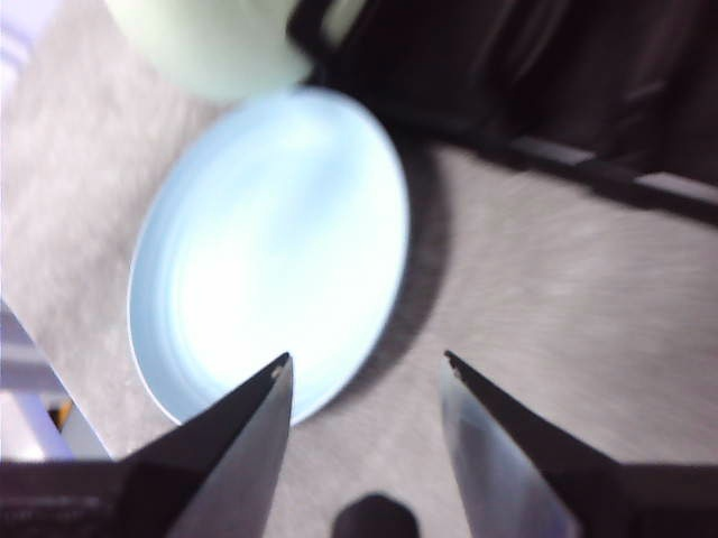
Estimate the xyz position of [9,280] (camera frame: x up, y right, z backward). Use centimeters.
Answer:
(-1.3, -34.9, -49.3)

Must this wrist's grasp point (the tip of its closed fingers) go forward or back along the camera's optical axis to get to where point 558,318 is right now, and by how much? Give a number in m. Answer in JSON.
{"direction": "forward", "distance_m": 0.090}

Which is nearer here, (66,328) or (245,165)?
(245,165)

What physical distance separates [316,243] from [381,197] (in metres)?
0.051

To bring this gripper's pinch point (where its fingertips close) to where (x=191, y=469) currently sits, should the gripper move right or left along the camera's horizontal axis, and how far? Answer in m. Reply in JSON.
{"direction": "left", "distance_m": 0.026}

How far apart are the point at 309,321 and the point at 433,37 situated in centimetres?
17.1

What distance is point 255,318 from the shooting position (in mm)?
301

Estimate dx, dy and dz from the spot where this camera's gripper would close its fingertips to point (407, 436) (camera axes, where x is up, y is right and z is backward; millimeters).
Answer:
(-48, 17, -109)

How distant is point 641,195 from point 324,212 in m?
0.163

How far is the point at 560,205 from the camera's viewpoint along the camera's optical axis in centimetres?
22.6

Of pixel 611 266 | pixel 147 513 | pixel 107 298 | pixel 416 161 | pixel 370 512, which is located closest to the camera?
pixel 147 513

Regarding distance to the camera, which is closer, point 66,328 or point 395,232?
point 395,232

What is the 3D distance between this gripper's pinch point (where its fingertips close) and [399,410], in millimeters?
122

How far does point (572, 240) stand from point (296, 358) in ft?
0.501

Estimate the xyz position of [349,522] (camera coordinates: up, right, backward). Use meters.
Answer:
(-0.118, -0.009, -0.235)

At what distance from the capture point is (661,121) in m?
0.193

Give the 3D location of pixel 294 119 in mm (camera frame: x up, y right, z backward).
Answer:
(91, -45, -310)

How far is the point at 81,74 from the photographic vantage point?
0.544m

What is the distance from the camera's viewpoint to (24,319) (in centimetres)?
45.5

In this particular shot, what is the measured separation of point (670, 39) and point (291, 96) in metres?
0.196

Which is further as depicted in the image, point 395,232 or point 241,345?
point 241,345

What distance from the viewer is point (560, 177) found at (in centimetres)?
22.3

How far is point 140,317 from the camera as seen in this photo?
0.324 metres

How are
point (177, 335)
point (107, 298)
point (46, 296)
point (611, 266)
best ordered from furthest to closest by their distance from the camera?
point (46, 296), point (107, 298), point (177, 335), point (611, 266)

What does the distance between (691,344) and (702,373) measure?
0.036ft

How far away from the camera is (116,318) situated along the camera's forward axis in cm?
38.0

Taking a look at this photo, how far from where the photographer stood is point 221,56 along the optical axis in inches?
10.49
